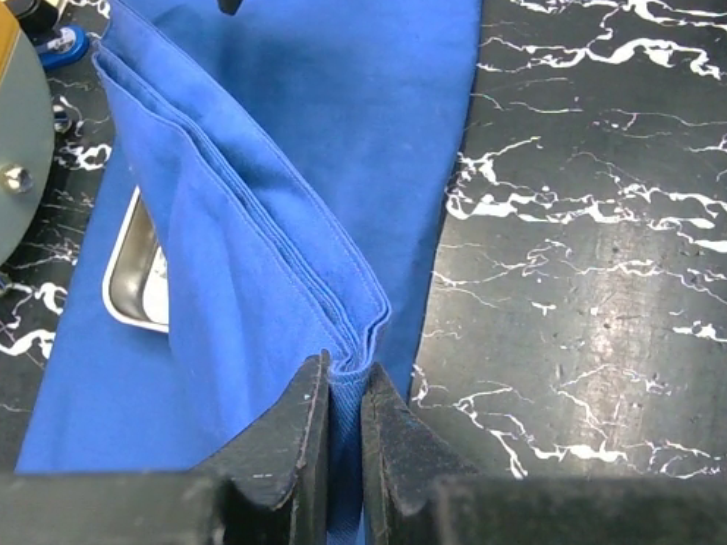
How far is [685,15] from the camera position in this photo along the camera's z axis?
18.10 inches

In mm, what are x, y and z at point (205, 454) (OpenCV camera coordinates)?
(-113, 131, 403)

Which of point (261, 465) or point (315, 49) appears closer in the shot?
point (261, 465)

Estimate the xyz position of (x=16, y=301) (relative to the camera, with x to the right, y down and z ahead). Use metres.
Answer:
(-0.291, 0.024, 0.473)

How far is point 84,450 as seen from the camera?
418 millimetres

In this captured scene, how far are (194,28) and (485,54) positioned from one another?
237mm

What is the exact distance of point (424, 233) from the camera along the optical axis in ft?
1.365

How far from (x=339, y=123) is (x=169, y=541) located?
16.73 inches

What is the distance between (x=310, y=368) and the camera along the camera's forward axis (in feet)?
0.441

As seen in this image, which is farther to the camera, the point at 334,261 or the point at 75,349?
the point at 75,349

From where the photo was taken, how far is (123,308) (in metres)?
0.412

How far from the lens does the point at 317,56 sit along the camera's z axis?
46.6 cm

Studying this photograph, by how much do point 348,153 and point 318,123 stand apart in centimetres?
3.5

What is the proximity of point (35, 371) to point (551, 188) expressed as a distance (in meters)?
0.428

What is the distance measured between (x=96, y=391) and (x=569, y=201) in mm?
385

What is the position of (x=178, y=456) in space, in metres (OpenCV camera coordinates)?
(-0.134, 0.133, 0.406)

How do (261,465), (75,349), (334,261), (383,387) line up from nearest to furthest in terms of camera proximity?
(261,465)
(383,387)
(334,261)
(75,349)

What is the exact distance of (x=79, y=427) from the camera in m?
0.424

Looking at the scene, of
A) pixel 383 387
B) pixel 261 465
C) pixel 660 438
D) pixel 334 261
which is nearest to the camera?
pixel 261 465

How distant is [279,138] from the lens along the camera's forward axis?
0.439m

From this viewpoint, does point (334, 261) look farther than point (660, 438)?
No

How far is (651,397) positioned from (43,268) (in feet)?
1.576

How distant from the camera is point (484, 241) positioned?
1.403ft
